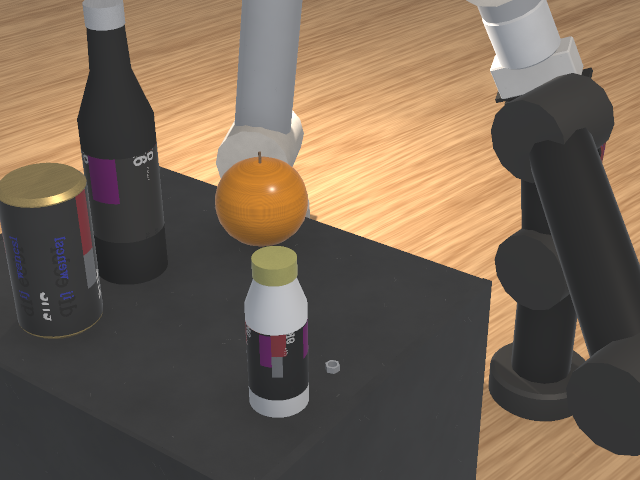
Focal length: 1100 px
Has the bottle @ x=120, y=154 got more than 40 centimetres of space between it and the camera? yes
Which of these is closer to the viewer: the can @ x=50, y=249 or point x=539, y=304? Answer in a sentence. Of the two, the can @ x=50, y=249 and point x=539, y=304, the one nearest the camera is the can @ x=50, y=249.
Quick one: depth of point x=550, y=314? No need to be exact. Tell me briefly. The depth of point x=550, y=314 is 108 centimetres.
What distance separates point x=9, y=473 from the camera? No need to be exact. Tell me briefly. The camera is separated from point x=9, y=473 by 88 centimetres.
